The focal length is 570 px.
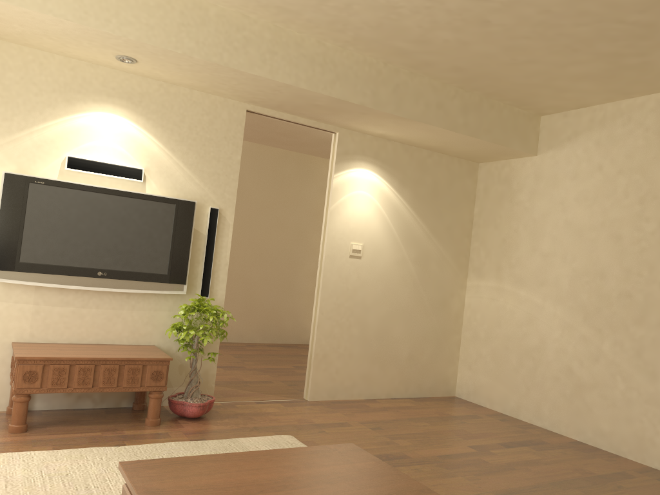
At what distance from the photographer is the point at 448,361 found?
625cm

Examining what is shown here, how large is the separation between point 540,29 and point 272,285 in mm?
5767

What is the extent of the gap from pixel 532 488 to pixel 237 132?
352 centimetres

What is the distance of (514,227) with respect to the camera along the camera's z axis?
5.86m

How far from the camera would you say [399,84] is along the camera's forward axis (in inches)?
189

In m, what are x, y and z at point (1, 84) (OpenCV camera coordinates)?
(-2.30, -1.14, 4.00)

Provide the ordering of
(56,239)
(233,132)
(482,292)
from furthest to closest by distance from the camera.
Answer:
(482,292), (233,132), (56,239)

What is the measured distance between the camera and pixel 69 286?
13.7 ft

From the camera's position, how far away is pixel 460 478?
12.2 ft

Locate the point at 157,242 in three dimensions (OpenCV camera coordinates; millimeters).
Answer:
(-1350, -43, 4477)

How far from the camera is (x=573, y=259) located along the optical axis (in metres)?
5.24

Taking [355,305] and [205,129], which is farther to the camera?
[355,305]

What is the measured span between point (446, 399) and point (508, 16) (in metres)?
3.95

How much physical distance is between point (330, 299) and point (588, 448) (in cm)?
255

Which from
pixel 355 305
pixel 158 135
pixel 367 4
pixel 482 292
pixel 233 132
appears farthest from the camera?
pixel 482 292

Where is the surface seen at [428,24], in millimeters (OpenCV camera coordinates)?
(676, -1527, 3908)

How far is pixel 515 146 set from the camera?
5554mm

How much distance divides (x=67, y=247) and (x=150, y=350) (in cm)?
97

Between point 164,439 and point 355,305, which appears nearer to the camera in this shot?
point 164,439

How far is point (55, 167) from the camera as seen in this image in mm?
4192

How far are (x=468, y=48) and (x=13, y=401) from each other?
397 cm

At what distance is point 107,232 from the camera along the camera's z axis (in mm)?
4283

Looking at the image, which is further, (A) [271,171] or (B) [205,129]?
(A) [271,171]
